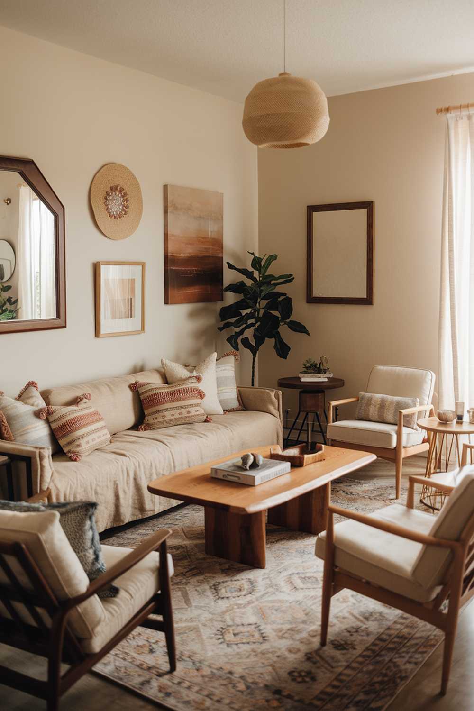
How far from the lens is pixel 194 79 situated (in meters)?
5.32

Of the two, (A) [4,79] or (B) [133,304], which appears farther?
(B) [133,304]

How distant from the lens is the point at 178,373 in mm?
5078

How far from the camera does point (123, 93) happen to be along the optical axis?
16.2 feet

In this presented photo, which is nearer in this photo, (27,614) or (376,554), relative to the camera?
(27,614)

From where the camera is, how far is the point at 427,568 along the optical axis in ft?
7.86

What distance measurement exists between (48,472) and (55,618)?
1.61m

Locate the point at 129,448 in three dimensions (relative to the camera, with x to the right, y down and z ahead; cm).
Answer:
(-66, 57, 411)

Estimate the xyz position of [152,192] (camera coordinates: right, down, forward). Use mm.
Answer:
(-661, -1276, 5254)

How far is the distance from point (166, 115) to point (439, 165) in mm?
2217

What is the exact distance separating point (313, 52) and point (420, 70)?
3.25 feet

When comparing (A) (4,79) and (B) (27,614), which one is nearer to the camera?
(B) (27,614)

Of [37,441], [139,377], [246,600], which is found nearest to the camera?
[246,600]

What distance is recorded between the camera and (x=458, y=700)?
238 centimetres

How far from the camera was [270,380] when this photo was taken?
6520 mm

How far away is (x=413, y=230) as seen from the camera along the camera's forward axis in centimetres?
554

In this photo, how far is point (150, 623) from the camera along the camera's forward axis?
2.50 metres

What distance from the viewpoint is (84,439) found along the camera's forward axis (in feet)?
13.1

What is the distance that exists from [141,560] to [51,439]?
1774mm

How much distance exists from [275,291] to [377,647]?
13.0 ft

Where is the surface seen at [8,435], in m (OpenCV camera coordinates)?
(-1.26, 0.44, 3.69)

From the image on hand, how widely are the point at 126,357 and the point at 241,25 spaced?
244cm

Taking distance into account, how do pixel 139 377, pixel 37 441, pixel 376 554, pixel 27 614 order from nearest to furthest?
1. pixel 27 614
2. pixel 376 554
3. pixel 37 441
4. pixel 139 377
